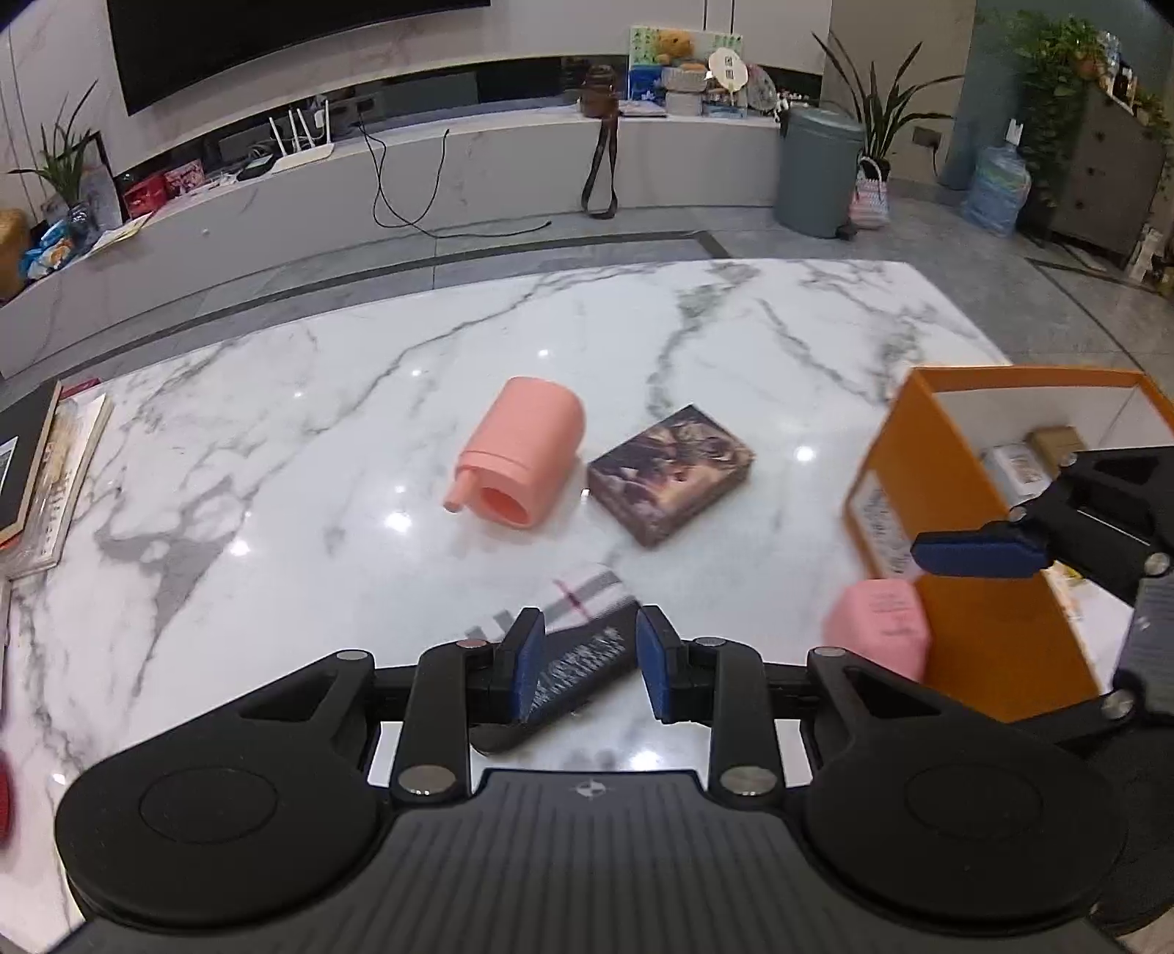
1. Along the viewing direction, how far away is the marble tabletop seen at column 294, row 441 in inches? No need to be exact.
15 inches
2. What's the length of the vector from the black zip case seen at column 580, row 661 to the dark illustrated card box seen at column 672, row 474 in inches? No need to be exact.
5 inches
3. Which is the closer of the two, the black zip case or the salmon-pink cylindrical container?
the black zip case
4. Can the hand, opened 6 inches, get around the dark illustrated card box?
yes
